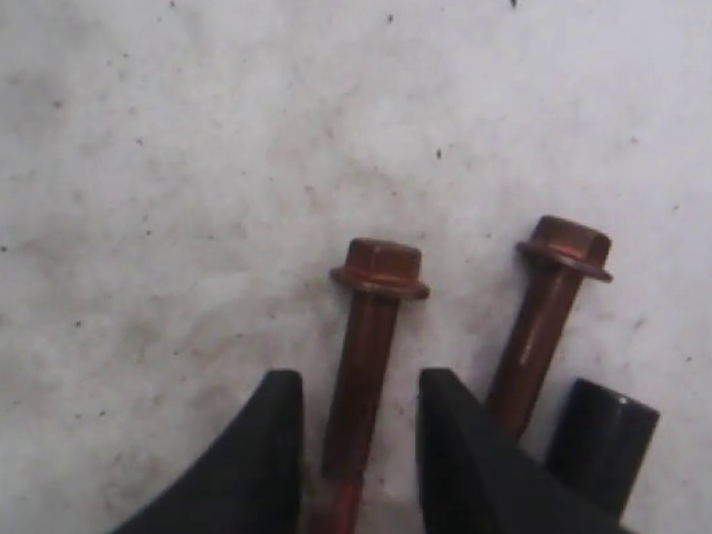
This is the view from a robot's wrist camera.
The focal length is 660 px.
- direct distance the black sleeve at column 602, row 443–the rusty bolt at column 374, row 332: 0.052 meters.
- Distance (the spot at pixel column 0, row 324, the bench at column 135, row 144): 0.043 meters.
- the bench at column 135, row 144 depth estimate: 0.131 meters.
- the black sleeve at column 602, row 443 camera depth: 0.136 meters.
- the spot at pixel column 0, row 324 camera depth: 0.131 meters.
- camera-nearest of the rusty bolt at column 374, row 332 and the spot at pixel column 697, row 416: The rusty bolt at column 374, row 332.
